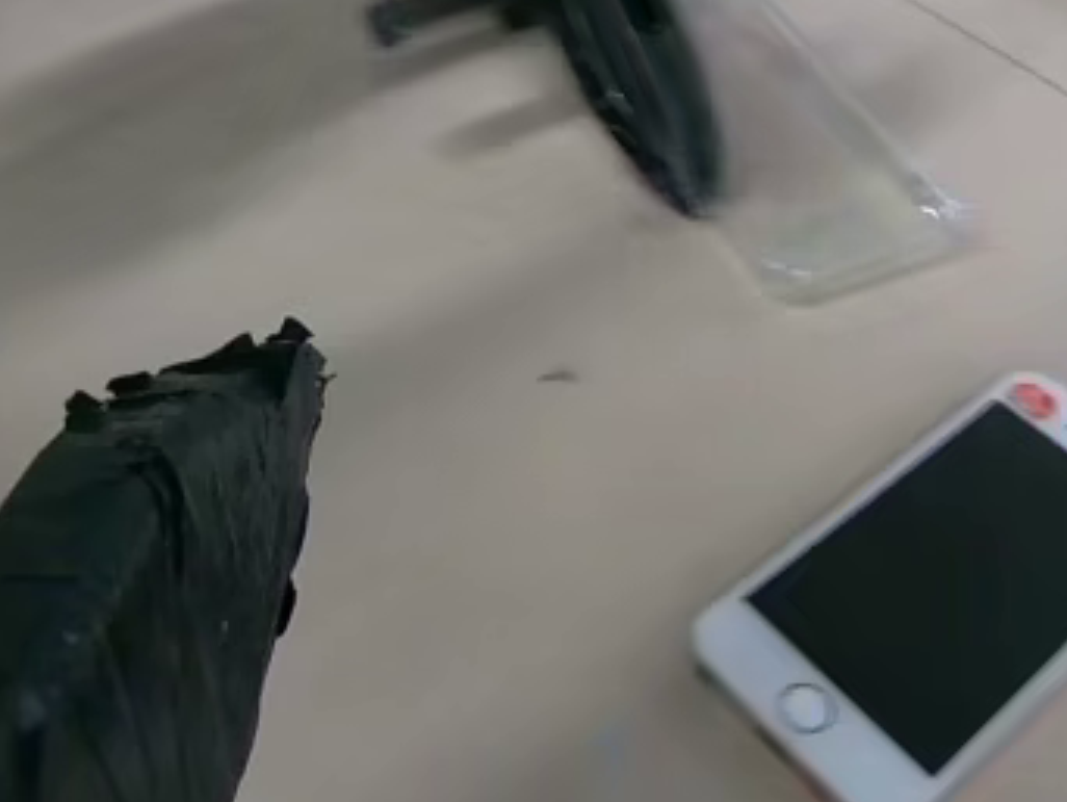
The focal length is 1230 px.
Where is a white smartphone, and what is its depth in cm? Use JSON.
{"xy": [900, 641], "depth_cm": 22.6}
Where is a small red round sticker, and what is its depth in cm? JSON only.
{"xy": [1031, 397], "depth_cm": 27.2}
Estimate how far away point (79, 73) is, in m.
0.35
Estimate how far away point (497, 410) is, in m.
0.27
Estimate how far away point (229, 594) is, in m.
0.08
